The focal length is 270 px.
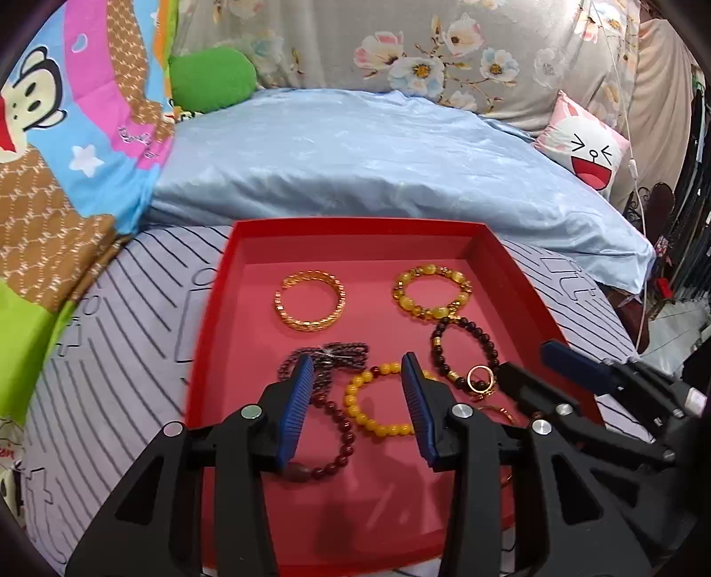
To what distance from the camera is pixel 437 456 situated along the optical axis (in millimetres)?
63

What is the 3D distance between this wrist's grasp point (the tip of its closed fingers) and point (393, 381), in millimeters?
63

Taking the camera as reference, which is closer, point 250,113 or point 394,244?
point 394,244

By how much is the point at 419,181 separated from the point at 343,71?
0.816 meters

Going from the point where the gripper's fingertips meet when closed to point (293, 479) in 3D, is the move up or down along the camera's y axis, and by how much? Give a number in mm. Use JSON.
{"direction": "down", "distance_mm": 74}

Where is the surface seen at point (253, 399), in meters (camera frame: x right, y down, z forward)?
(-0.067, 0.072, 0.159)

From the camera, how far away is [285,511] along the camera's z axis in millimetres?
112

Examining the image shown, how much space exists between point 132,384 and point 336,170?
32.5cm

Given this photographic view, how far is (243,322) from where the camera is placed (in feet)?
0.654

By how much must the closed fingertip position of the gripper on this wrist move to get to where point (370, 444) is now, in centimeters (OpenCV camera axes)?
(0.9, 6.0, 1.7)

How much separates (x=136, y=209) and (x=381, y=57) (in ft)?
3.154

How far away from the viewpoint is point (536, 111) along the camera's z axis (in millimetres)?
787

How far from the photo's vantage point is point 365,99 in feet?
2.455

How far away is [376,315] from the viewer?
0.218 meters

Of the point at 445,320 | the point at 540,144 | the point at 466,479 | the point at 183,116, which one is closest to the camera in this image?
the point at 466,479

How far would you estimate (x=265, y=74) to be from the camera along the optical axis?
0.756 metres

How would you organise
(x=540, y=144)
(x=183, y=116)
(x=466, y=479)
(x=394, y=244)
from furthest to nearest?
(x=540, y=144), (x=183, y=116), (x=394, y=244), (x=466, y=479)

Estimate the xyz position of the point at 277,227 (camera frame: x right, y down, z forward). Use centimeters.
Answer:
(-6.7, -5.3, 22.3)

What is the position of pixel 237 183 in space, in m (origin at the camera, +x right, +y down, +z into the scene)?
(-0.151, -0.134, 0.309)

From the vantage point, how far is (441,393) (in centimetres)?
8.8

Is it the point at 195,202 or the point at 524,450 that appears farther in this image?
the point at 195,202

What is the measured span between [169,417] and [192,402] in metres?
0.062

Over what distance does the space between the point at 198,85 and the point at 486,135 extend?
3.042 feet

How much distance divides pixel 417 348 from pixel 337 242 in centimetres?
11.5

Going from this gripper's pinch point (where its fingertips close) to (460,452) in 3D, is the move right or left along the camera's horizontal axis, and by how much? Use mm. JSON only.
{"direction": "right", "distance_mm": 29}

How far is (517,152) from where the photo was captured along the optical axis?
2.182 feet

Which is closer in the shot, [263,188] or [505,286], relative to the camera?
[505,286]
